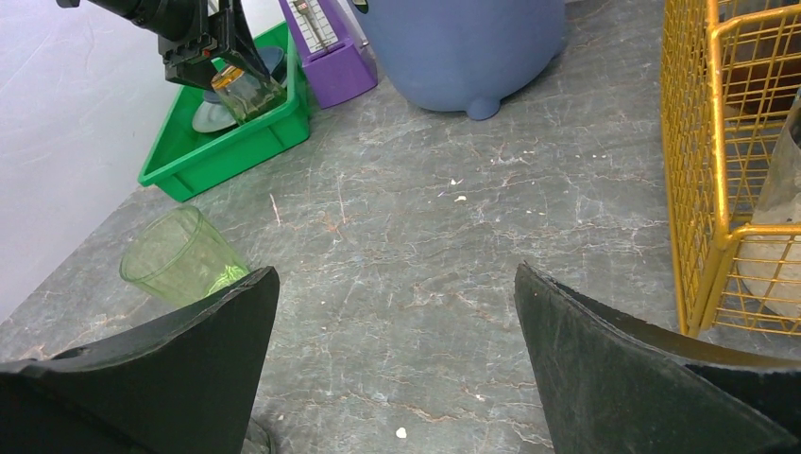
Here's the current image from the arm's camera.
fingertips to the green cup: 26 cm
